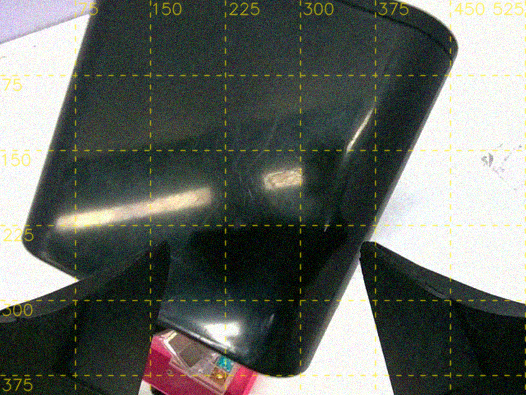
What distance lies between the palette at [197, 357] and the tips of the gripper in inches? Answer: 9.3 inches
